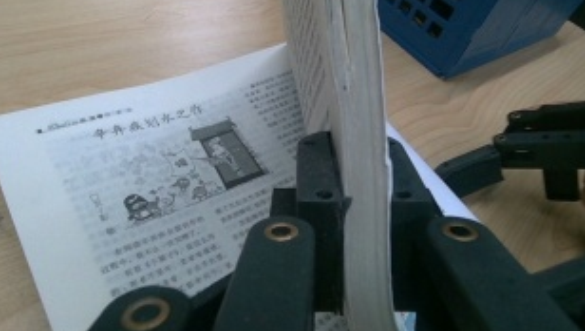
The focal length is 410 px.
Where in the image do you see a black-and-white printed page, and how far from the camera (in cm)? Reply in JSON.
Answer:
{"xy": [137, 151], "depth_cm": 21.3}

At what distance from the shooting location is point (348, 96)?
86 millimetres

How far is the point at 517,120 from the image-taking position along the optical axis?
24.7 centimetres

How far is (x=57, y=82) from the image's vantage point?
9.05 inches

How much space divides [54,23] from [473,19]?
293 mm

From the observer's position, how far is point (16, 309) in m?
0.156

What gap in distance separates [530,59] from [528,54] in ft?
0.040

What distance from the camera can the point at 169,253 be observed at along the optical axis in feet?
0.596

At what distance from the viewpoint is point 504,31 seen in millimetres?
346

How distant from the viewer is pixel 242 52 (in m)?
0.293

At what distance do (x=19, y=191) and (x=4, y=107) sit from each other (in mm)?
55

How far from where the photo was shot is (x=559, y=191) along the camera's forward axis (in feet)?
0.803

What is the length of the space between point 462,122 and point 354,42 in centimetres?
25.7

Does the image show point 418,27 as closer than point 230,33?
No

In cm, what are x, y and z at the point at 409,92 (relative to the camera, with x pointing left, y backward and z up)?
(-9.1, -31.7, 5.7)

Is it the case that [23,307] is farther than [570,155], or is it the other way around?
[570,155]

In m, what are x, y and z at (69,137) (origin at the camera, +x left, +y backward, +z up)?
(0.111, -0.208, 0.014)

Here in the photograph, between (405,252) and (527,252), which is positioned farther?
(527,252)
